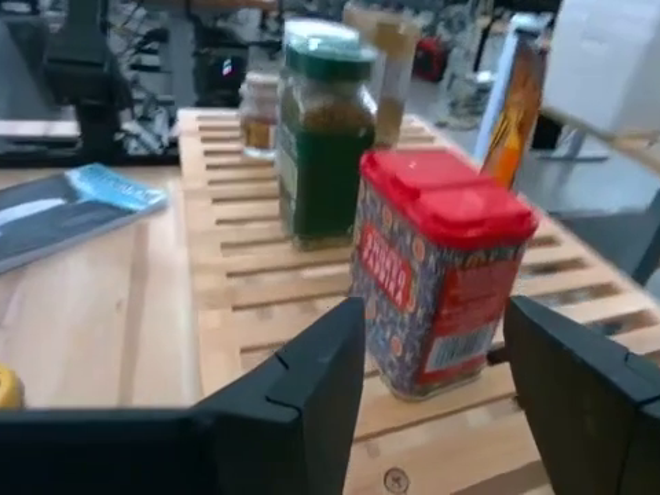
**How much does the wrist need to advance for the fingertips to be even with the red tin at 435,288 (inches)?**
Something like 1.6in.

